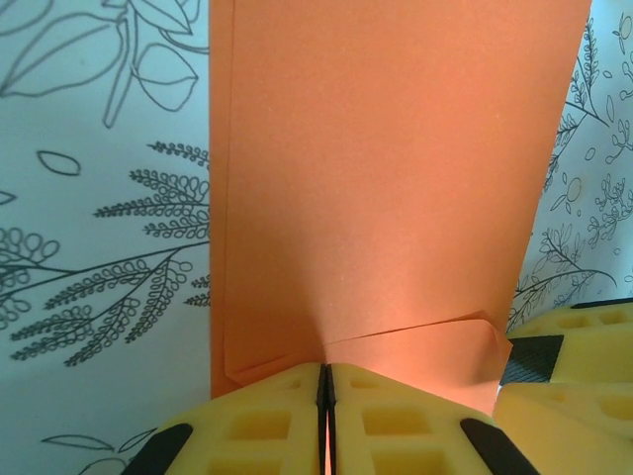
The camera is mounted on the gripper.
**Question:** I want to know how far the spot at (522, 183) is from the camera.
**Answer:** 4.6 in, roughly.

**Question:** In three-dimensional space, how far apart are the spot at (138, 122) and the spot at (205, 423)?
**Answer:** Best guess: 2.0 in.

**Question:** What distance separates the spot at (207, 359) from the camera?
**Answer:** Looks like 3.0 in.

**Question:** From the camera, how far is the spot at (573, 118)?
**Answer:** Around 4.9 in.

